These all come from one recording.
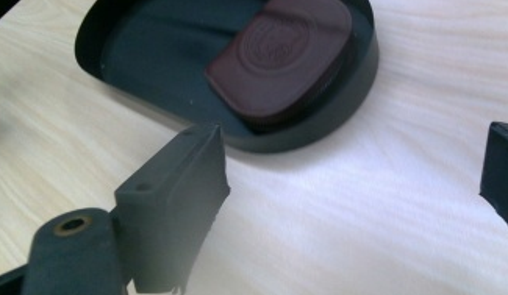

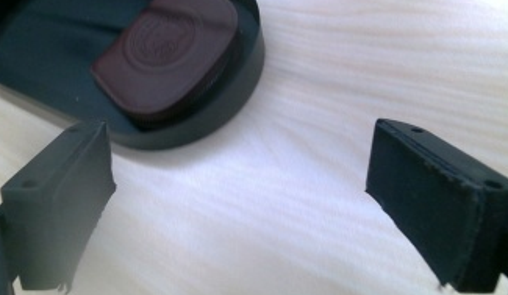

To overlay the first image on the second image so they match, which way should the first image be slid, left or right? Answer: left
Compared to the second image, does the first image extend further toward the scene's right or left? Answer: left
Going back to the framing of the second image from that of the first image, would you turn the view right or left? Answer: right
